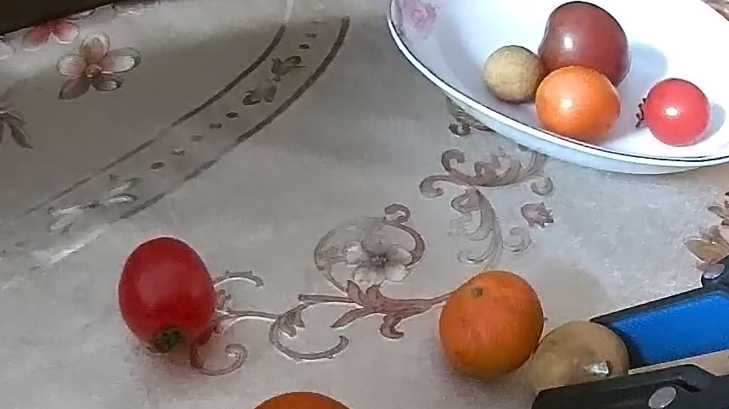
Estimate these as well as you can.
Operator: Scanning this image right to left, as in Arabic, would you reach the small tan fruit located at (513, 72) after or before the centre?
Options: after | before
Robot: before
Operator: Suppose someone rolled the dark red round fruit located at (164, 278) directly at the small tan fruit located at (513, 72). Would it head toward the right or left of the photo?
Options: left | right
Robot: right
Operator: Want the dark red round fruit located at (164, 278) farther from the image centre? Push it from which side, left or right?
Options: right | left
Robot: right
Operator: For a loop over y counting down from height-1 in top-left-origin pixel coordinates, which is reached first, the dark red round fruit located at (164, 278) or the small tan fruit located at (513, 72)?
Options: the dark red round fruit | the small tan fruit
Robot: the dark red round fruit
Operator: If the picture were mirrored top-to-bottom, would the dark red round fruit located at (164, 278) then sit nearer the top edge than the small tan fruit located at (513, 72)?
Options: no | yes
Robot: yes
